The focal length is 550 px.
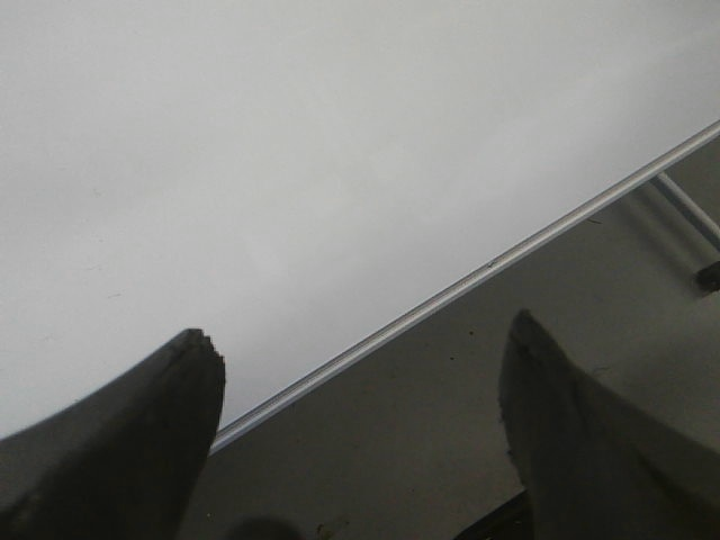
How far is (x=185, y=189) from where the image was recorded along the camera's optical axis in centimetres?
33.8

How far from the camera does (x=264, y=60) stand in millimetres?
323

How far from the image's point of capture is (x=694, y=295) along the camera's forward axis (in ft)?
3.862

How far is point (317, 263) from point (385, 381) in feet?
2.571

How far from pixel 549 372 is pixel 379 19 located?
29.5 centimetres

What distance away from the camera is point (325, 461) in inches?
42.56

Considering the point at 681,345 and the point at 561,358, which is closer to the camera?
the point at 561,358

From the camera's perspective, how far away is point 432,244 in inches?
17.72

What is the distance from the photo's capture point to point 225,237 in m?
0.365

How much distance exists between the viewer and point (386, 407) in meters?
1.119

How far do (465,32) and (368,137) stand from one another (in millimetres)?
95

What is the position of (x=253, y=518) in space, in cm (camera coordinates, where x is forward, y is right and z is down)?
(104.5, -20.2, 51.3)

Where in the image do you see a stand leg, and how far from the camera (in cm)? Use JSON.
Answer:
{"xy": [685, 208], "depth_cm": 116.2}

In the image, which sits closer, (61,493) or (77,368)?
(61,493)

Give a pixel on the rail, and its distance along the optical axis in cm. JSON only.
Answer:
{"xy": [473, 281], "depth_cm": 49.3}

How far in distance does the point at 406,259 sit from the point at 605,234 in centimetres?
95.0

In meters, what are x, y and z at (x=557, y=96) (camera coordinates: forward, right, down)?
(0.433, 0.153, -0.116)

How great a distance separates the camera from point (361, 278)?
434mm
